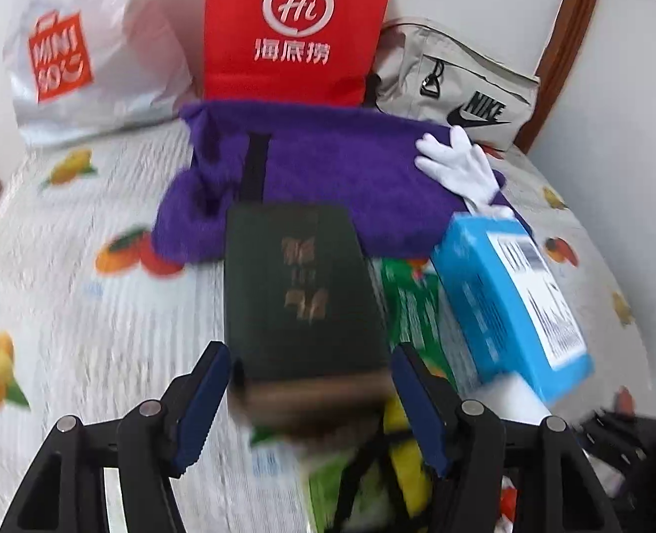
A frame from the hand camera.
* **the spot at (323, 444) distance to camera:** 6.3 inches
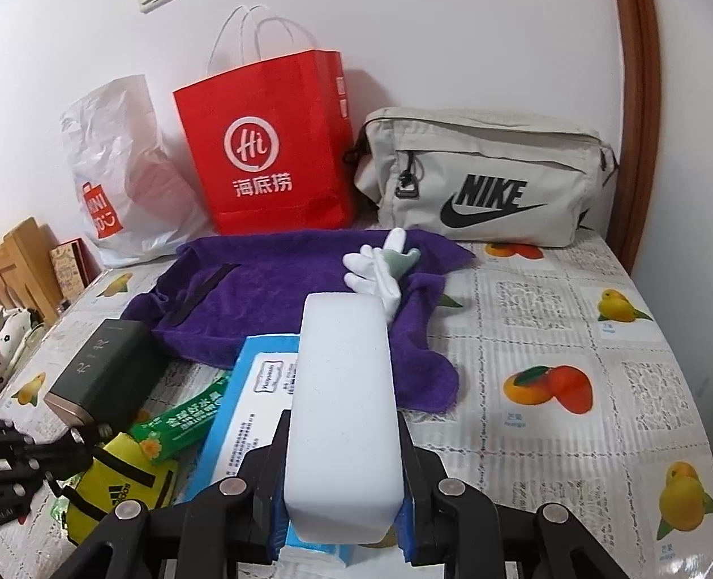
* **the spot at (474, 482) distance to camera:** 8.0 inches
